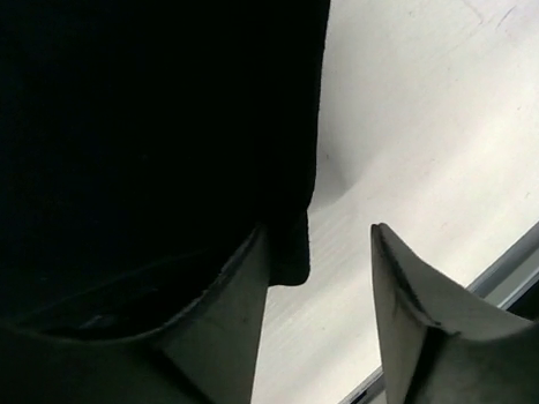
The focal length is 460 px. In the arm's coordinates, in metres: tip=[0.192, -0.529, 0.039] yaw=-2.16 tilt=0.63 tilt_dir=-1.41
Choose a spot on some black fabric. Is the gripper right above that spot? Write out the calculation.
Black fabric: pixel (148, 31)
Where the gripper would land: (308, 216)
Offset right in the image ~ -0.041 m
Offset up in the image ~ 0.065 m
Image right, in the arm's axes = (cos(yaw), sin(yaw)) = (cos(-2.16), sin(-2.16)) = (-0.556, -0.831)
Image up, in the arm's axes = (-sin(yaw), cos(yaw)) = (0.831, -0.556)
Move = offset right * image right + offset up * image up = -0.041 * (-0.556, -0.831) + 0.065 * (0.831, -0.556) = (0.077, -0.002) m
New position = tip + move = (0.192, -0.529) + (0.077, -0.002) = (0.269, -0.531) m
Distance to move = sqrt(0.077**2 + (-0.002)**2) = 0.077 m
Lined up (within 0.02 m)? 0.077 >= 0.02, so no
